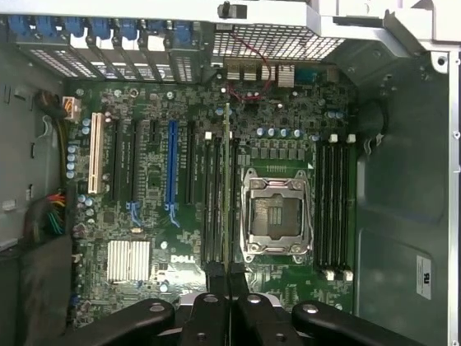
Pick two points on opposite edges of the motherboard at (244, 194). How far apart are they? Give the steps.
Actual size ≈ 30.8 cm
Endpoints: (75, 202), (355, 189)
Size in pixels = √((355 − 75)² + (202 − 189)²) = 280 px
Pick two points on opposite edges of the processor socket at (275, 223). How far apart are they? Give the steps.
Actual size ≈ 8.2 cm
Endpoints: (275, 178), (275, 254)
Size in pixels = 254 − 178 = 76 px
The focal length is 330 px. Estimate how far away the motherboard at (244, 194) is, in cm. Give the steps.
Distance = focal length × actual size ÷ size in pixels = 330 × 30.8 ÷ 280 = 36.3 cm
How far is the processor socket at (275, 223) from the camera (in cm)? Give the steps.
Distance = focal length × actual size ÷ size in pixels = 330 × 8.2 ÷ 76 = 35.6 cm
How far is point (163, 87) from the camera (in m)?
0.361
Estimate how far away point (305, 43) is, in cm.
28.2
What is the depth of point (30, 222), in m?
0.283
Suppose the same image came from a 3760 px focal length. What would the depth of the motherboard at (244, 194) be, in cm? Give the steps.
Distance = focal length × actual size ÷ size in pixels = 3760 × 30.8 ÷ 280 = 413.6 cm
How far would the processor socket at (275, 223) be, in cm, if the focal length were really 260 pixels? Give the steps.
Distance = focal length × actual size ÷ size in pixels = 260 × 8.2 ÷ 76 = 28.1 cm
